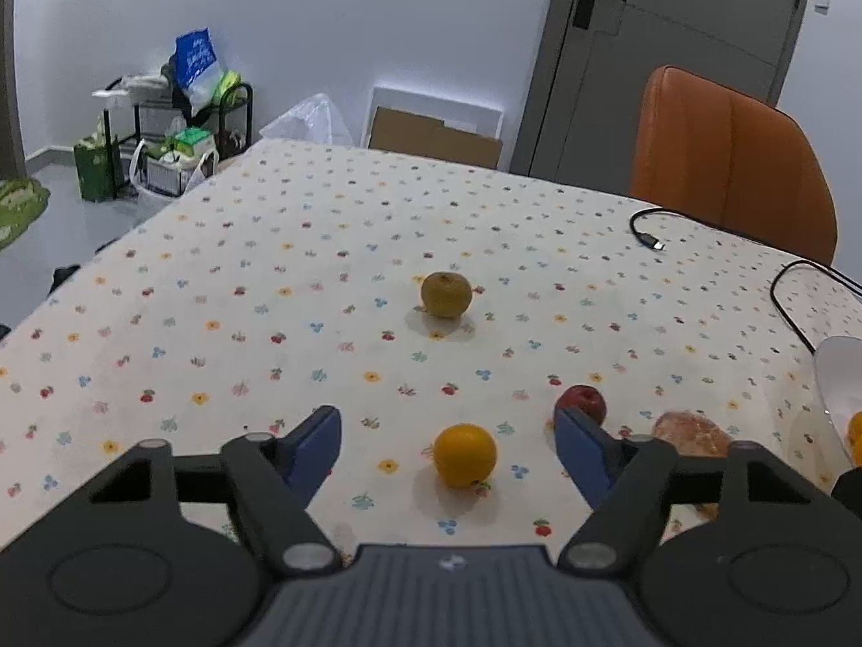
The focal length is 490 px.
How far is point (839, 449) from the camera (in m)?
0.183
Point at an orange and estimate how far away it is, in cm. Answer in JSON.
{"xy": [464, 454], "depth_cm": 17.7}
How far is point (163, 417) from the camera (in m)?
0.179
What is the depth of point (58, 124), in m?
1.732
